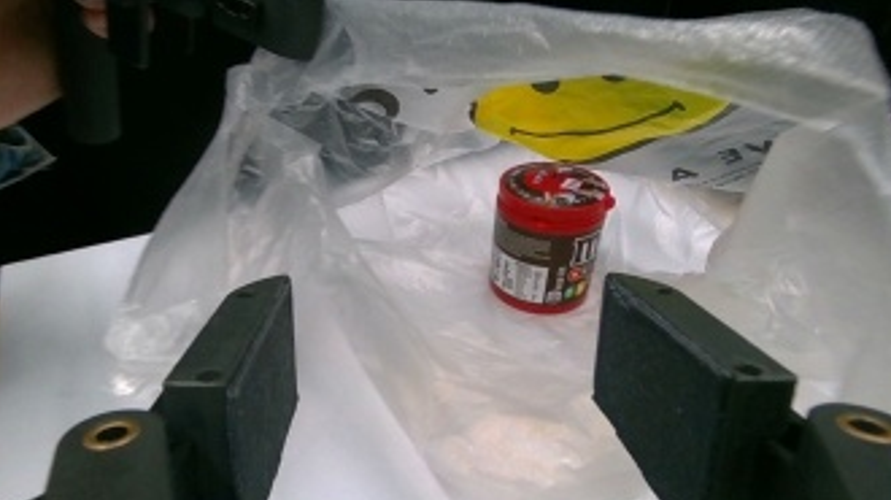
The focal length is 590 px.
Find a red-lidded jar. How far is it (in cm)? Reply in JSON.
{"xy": [552, 239], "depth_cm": 33.7}
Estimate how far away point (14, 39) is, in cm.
24.2
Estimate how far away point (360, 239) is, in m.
0.433
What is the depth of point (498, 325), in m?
0.359
